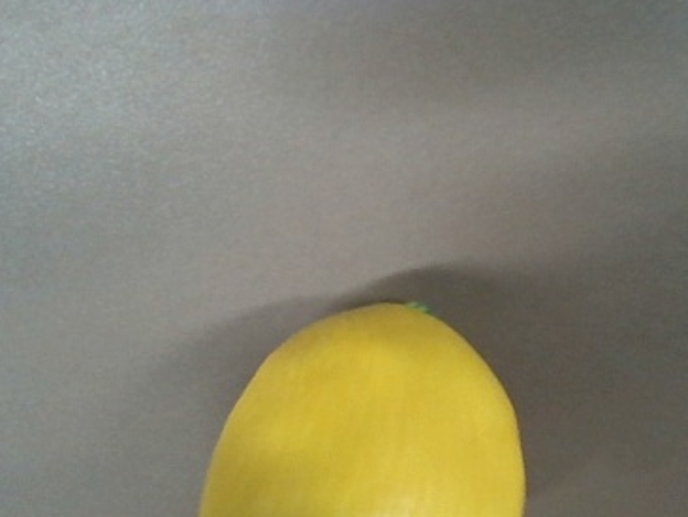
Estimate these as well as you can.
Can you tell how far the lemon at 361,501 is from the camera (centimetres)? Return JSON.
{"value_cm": 12.3}
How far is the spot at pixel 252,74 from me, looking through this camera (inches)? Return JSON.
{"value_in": 6.6}
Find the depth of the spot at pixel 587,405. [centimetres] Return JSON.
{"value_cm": 17.9}
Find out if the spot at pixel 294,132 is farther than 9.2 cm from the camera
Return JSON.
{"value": true}
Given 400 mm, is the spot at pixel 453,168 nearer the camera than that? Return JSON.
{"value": true}
